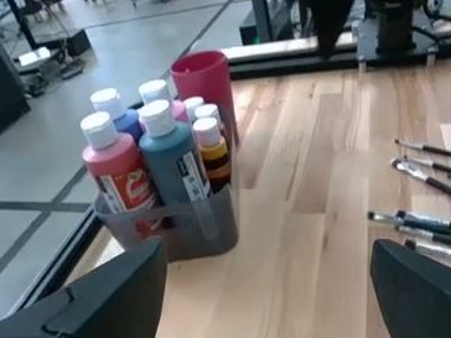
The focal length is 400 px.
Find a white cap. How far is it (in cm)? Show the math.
Position in the image: (155, 117)
Edge pixels: (150, 102), (163, 133)
Apparent size = sqrt((163 - 150)^2 + (133 - 102)^2) = 34 px
Physical size: about 3.0 cm
Distance from the camera = focal length * physical size / apparent size = 400 * 3.0 / 34 = 35.3 cm
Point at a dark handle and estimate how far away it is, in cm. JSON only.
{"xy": [439, 185], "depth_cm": 42.6}
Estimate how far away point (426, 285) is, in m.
0.080
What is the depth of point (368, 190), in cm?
45.4
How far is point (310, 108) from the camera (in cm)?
63.0
